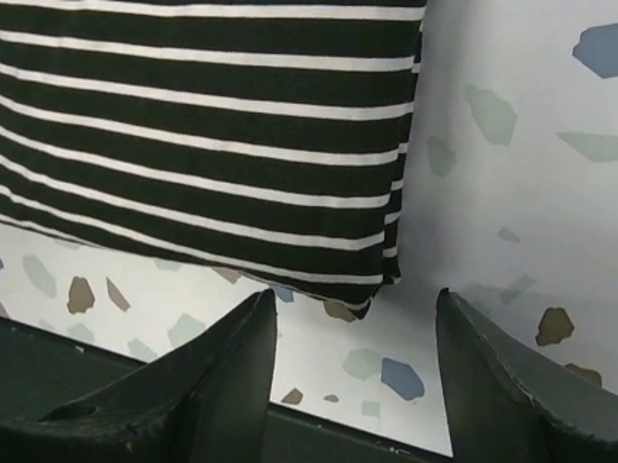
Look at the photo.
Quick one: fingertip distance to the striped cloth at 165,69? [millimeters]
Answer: The gap is 76 millimeters.
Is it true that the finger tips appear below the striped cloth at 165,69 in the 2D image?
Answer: Yes.
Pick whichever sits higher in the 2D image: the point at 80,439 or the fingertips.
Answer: The fingertips are higher in the 2D image.
